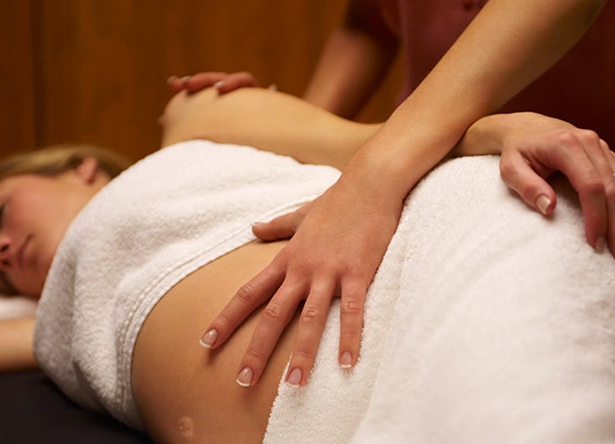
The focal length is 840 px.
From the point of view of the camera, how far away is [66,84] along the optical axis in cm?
279

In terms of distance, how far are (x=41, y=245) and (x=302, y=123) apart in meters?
0.49

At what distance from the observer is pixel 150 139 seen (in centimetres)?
283

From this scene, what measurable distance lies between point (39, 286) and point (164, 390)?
2.06 feet

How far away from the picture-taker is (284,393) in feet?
2.35

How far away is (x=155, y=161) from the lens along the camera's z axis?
1.05 m

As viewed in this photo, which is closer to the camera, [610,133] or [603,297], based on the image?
[603,297]

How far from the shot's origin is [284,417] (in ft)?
2.36

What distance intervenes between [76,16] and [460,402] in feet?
8.13

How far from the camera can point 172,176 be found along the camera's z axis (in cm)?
100

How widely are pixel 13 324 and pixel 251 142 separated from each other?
1.77ft

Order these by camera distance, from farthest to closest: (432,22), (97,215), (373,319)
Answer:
1. (432,22)
2. (97,215)
3. (373,319)

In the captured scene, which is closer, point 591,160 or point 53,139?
point 591,160

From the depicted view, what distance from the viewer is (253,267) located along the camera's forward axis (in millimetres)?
840

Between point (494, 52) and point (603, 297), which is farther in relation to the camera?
point (494, 52)

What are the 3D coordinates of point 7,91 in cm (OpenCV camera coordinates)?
(-99, -43, 281)

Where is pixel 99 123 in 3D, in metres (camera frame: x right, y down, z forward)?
(-0.68, -0.33, 2.80)

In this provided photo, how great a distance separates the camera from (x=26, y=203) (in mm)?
1329

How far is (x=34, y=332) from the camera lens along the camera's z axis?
111 cm

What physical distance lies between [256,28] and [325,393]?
2241 mm

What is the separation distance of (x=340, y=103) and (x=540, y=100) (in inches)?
18.8

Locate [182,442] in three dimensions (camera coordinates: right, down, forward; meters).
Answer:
(-0.12, 0.22, 0.83)

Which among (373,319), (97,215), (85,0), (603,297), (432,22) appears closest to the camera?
(603,297)
